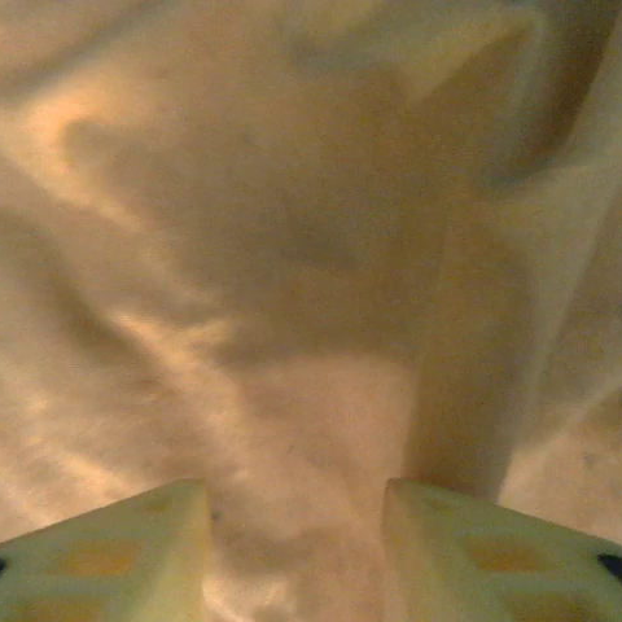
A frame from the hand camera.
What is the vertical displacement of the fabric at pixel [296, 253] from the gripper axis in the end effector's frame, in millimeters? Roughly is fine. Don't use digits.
thirty-three millimetres up
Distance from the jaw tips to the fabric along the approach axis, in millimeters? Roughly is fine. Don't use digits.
forty-six millimetres
